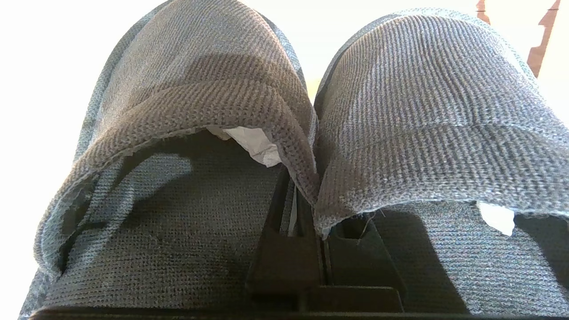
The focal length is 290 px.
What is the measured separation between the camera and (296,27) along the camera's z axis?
0.409 metres

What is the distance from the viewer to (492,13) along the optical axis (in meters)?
0.396

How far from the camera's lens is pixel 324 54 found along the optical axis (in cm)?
42.3

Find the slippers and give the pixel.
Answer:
[284, 133]

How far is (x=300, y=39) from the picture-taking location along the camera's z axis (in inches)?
16.26

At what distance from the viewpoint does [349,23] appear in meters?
0.406
